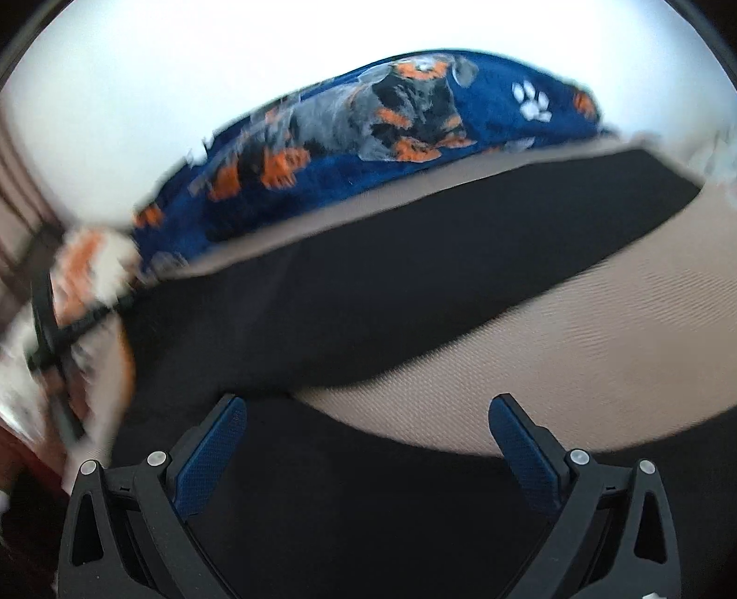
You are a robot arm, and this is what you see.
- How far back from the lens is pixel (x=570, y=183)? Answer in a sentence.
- Its depth is about 21.8 cm.
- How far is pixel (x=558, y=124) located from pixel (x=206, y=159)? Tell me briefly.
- Close to 49.9 cm.
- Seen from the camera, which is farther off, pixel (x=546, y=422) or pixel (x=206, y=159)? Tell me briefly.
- Pixel (x=206, y=159).
